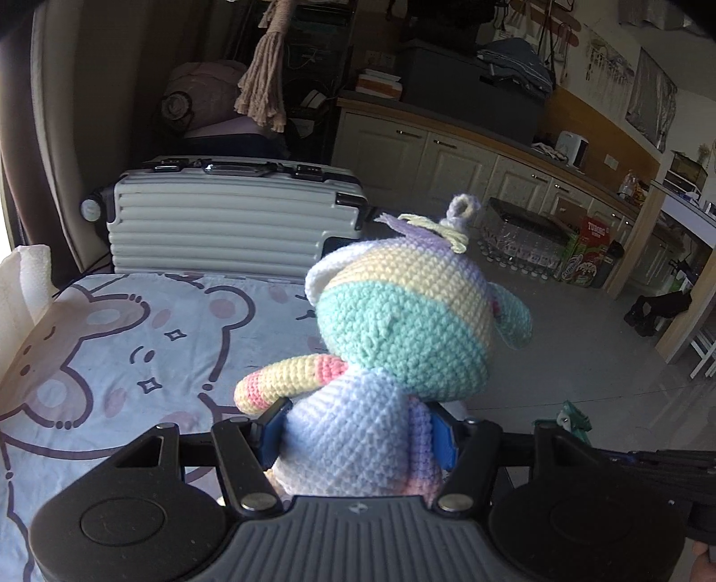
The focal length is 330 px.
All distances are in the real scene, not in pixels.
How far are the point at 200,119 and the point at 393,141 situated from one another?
82.3cm

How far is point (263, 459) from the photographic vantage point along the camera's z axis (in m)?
0.098

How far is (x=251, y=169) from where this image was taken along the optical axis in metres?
0.517

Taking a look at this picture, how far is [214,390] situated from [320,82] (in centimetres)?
121.0

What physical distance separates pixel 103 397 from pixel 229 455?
0.391 m

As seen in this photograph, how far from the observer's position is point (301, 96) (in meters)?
0.983

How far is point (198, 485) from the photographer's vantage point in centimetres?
29.1

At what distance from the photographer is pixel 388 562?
4.5 cm

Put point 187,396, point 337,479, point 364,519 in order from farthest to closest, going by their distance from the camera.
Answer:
point 187,396 → point 337,479 → point 364,519

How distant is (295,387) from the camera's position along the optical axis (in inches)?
5.12

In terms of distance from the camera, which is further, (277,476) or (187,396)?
(187,396)

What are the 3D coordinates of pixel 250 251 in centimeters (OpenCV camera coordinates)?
(-18.6, -13.2, 55.5)

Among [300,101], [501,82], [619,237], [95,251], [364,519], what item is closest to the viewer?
[364,519]

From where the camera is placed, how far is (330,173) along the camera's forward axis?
61.0 cm

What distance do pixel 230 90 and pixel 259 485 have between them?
0.864m

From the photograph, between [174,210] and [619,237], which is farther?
[619,237]

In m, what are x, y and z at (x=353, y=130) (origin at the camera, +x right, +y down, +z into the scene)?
(-0.014, -0.768, 1.144)

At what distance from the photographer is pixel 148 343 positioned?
41.9 cm

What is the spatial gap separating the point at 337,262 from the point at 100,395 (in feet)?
1.280

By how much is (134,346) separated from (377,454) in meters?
0.448

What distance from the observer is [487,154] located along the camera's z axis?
124.4 centimetres

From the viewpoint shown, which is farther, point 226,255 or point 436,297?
point 226,255

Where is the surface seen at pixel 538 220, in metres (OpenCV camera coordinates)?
(0.808, -0.476, 1.280)
